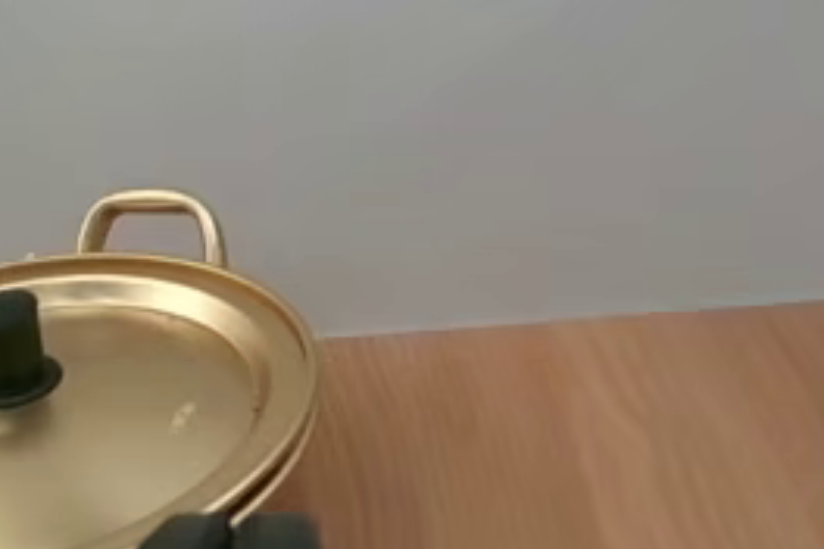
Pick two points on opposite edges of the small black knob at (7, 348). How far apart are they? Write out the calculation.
Physical size ≈ 3.1 cm
Edge pixels: (0, 293), (15, 407)
Size in pixels = sqrt((15 - 0)^2 + (407 - 293)^2) = 115 px
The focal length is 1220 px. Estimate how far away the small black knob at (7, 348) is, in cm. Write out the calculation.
Depth = focal length * physical size / size in pixels = 1220 * 3.1 / 115 = 32.9 cm
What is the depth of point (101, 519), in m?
0.287
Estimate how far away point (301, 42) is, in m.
0.442
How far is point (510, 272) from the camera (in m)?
0.487
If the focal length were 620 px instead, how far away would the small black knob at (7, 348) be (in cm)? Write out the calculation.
Depth = focal length * physical size / size in pixels = 620 * 3.1 / 115 = 16.7 cm
